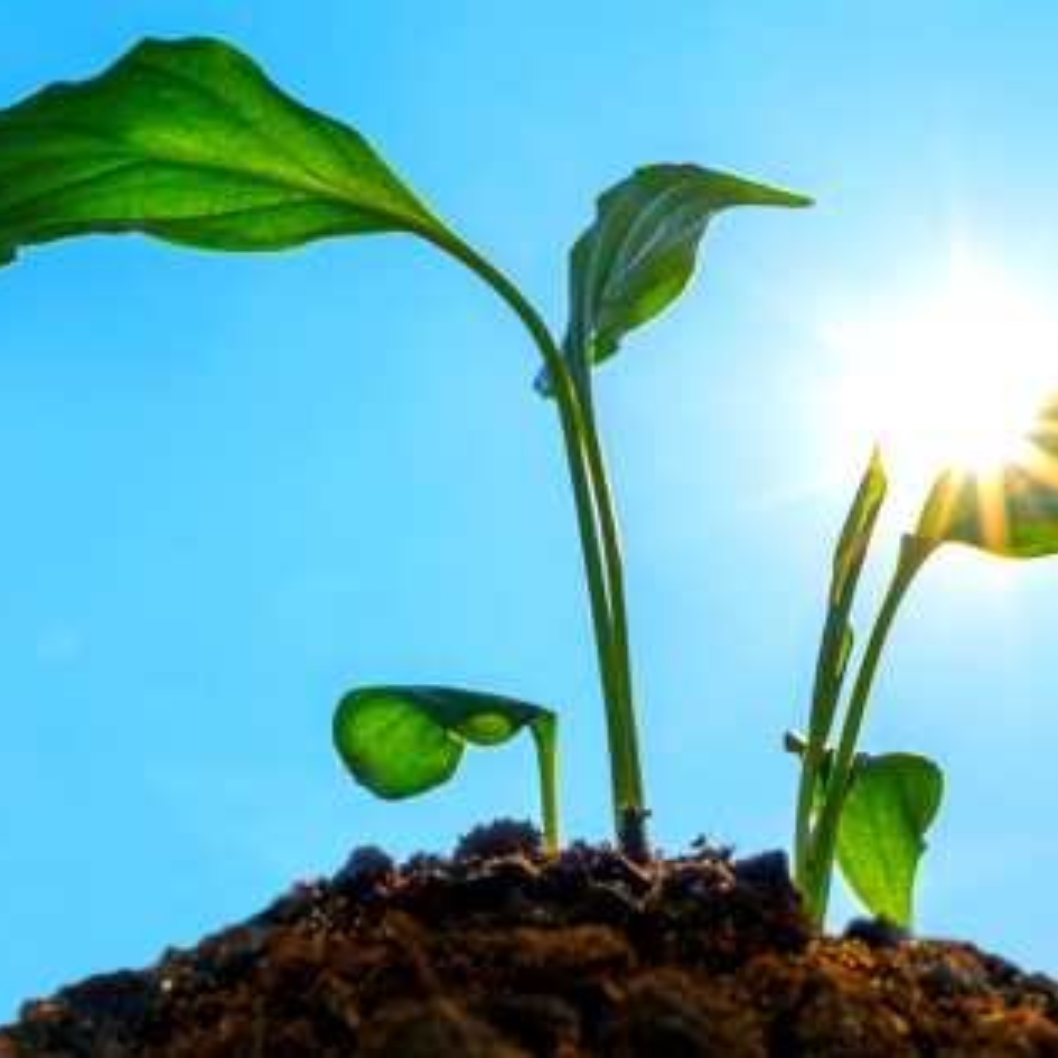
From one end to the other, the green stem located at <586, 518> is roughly 0.07 metres.
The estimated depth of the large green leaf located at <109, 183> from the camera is 0.15 metres.
